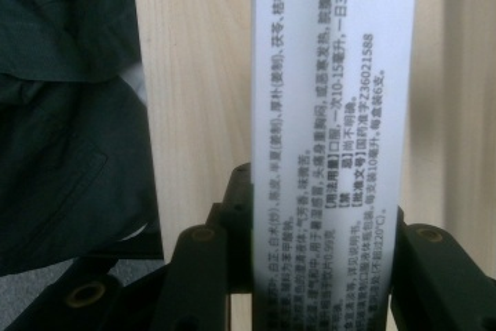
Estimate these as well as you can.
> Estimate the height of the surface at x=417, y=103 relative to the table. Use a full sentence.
Relative to the table, the height of the surface at x=417, y=103 is 0.0 cm.
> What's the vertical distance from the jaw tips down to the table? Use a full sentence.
The tool tip's height over the table is 7.2 cm.
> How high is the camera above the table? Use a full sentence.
The camera is 18.3 cm above the table.
